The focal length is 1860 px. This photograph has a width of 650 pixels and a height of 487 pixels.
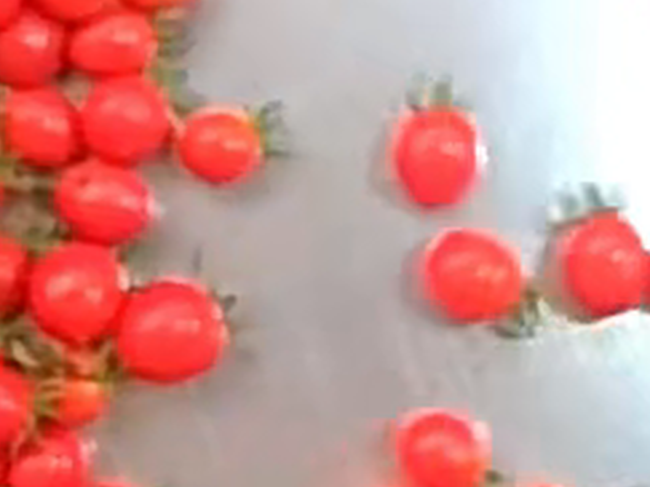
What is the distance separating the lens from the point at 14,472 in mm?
555

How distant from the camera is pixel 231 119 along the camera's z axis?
1.851ft

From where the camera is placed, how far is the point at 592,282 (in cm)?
55.7

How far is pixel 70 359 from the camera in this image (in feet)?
1.81

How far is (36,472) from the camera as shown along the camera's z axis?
55.8 cm

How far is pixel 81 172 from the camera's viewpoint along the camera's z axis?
56.4cm

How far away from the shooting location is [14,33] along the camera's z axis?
561 mm

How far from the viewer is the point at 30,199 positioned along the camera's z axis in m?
0.58

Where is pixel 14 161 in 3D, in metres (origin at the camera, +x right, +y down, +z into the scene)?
(-0.094, -0.025, 0.576)

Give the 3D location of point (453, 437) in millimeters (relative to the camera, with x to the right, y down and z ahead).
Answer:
(39, 59, 559)

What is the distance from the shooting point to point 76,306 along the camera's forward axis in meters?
0.56
